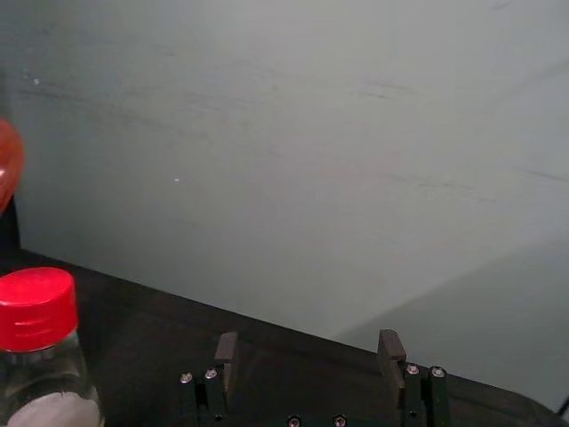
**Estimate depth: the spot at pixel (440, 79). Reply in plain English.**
The image puts the spot at pixel (440, 79) at a depth of 551mm.

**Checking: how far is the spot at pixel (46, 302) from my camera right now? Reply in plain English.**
The distance from the camera to the spot at pixel (46, 302) comes out to 140mm.

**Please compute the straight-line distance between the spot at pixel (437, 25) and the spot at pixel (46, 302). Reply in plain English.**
A straight line from the spot at pixel (437, 25) to the spot at pixel (46, 302) would be 601mm long.

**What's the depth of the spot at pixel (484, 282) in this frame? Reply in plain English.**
From the viewpoint of this photo, the spot at pixel (484, 282) is 650mm away.

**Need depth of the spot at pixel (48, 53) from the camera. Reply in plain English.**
Looking through the camera, the spot at pixel (48, 53) is about 691mm away.

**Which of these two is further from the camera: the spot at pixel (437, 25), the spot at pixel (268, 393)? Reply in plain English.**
Of the spot at pixel (437, 25) and the spot at pixel (268, 393), the more distant from the viewpoint is the spot at pixel (437, 25).

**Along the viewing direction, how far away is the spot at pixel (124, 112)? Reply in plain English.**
From the viewpoint of this photo, the spot at pixel (124, 112) is 698mm away.

